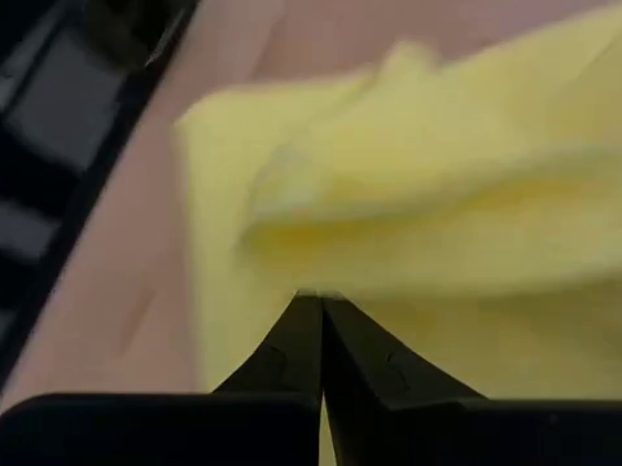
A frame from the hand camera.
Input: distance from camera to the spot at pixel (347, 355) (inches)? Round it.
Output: 3 in.
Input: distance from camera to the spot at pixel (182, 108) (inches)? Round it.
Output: 8 in.
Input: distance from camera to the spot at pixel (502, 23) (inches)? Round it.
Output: 7 in.
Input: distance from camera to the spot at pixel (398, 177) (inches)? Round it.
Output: 5 in.
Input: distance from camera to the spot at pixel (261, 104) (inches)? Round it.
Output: 7 in.
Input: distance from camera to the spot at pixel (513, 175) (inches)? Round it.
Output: 5 in.
